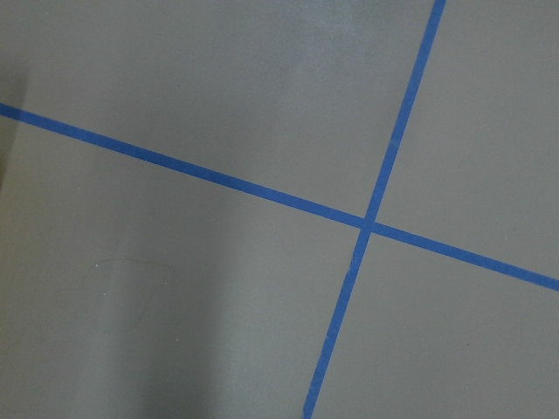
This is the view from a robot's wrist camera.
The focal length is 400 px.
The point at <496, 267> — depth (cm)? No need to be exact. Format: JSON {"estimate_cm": 38}
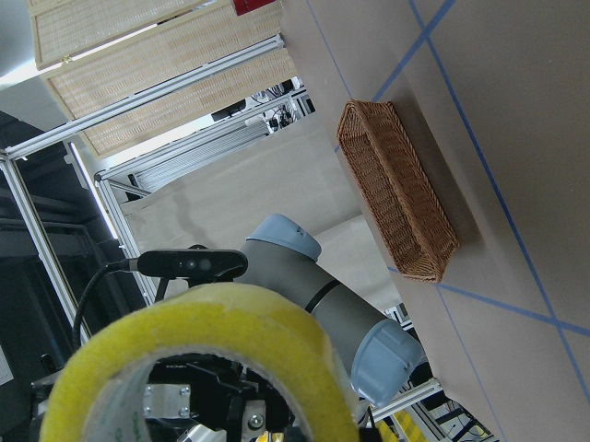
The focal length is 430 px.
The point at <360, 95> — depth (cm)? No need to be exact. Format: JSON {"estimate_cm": 85}
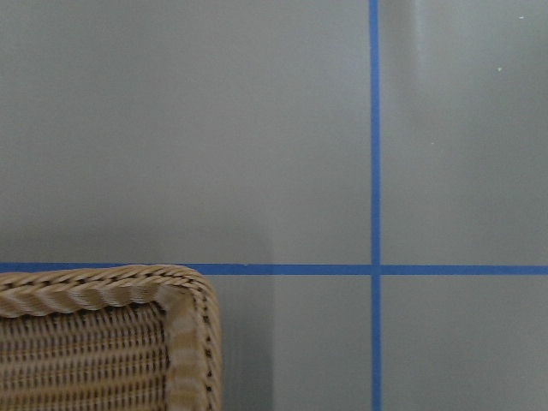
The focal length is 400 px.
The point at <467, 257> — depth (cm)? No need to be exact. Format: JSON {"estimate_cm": 43}
